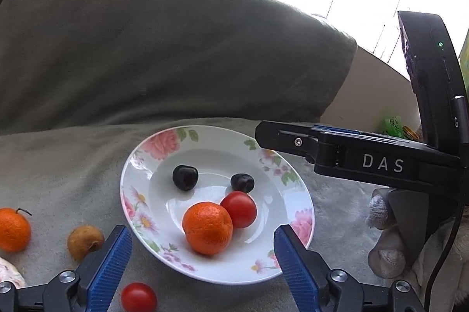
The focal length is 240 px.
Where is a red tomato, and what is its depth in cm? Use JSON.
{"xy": [239, 209], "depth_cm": 19.8}
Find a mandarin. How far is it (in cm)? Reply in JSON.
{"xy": [207, 228], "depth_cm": 16.5}
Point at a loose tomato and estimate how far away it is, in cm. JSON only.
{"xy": [139, 300], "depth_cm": 13.2}
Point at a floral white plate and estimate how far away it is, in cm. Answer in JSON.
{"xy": [138, 179], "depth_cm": 19.9}
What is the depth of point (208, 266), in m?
0.159
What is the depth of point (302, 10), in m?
0.293
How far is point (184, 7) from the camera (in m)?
0.240
